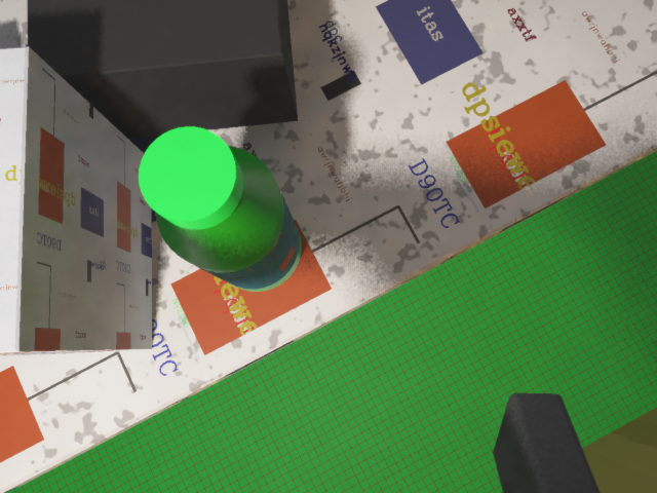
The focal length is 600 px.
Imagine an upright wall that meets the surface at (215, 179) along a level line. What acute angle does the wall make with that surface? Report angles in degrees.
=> 90
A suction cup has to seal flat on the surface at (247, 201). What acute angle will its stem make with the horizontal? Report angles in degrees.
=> 21
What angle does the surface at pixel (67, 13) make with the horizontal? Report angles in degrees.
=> 0
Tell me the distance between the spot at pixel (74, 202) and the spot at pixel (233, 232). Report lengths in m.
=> 0.073
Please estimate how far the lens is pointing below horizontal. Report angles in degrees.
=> 80
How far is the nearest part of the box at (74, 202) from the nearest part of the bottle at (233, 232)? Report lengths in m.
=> 0.033
